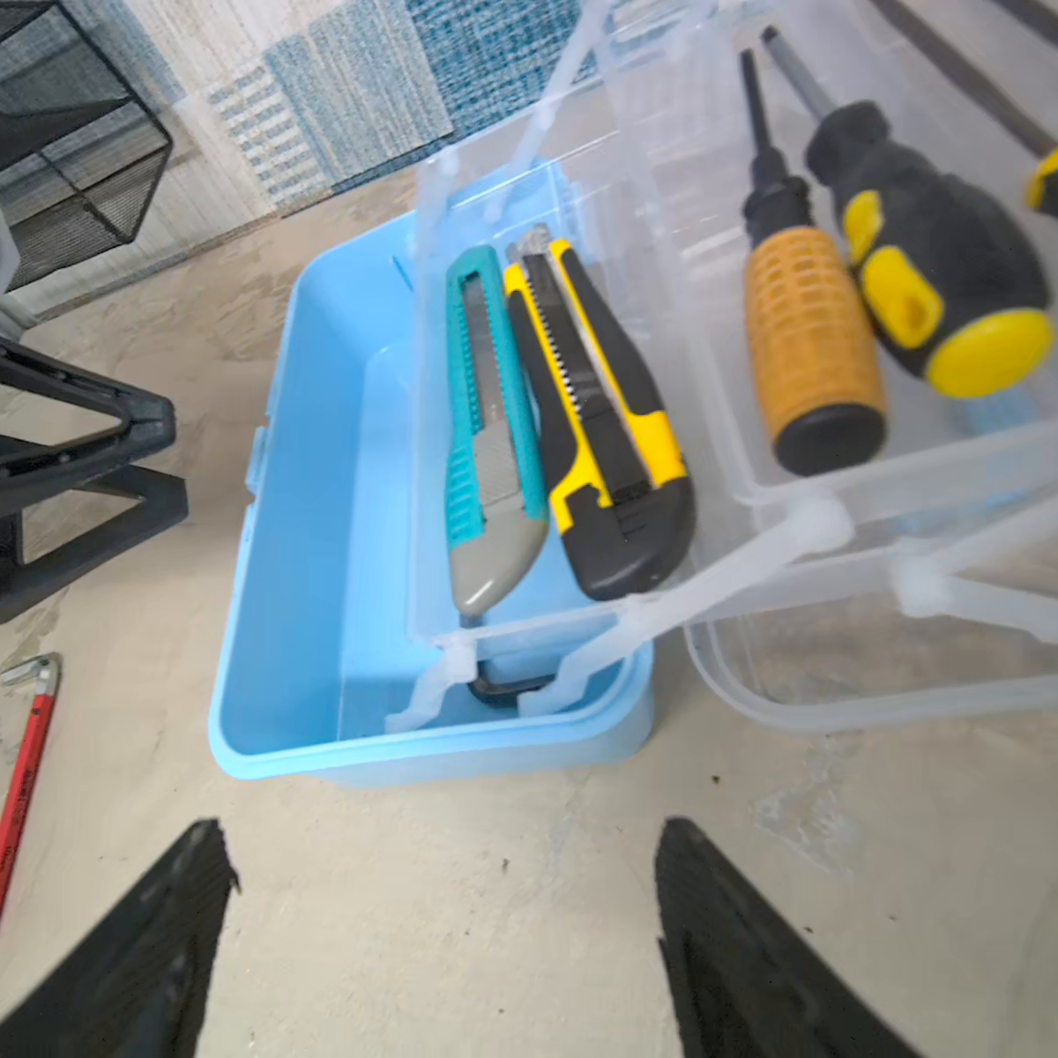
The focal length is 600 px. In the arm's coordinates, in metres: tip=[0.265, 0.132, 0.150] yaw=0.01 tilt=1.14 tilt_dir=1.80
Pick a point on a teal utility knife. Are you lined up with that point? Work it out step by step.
Teal utility knife: pixel (488, 430)
Spot straight below the gripper: (616, 919)
Offset right in the image ≈ -0.001 m
Offset up in the image ≈ 0.125 m
Image right, in the arm's axes = (cos(yaw), sin(yaw)) = (cos(0.01), sin(0.01)) = (1.000, 0.010)
Image up, in the arm's axes = (-sin(yaw), cos(yaw)) = (-0.010, 1.000)
Move = offset right · image right + offset up · image up = -0.001 · (1.000, 0.010) + 0.125 · (-0.010, 1.000) = (-0.002, 0.125) m
New position = tip + move = (0.265, 0.132) + (-0.002, 0.125) = (0.263, 0.257) m
Distance to move = √((-0.002)² + 0.125²) = 0.125 m
Lined up (within 0.02 m)? 0.125 ≥ 0.02, so no
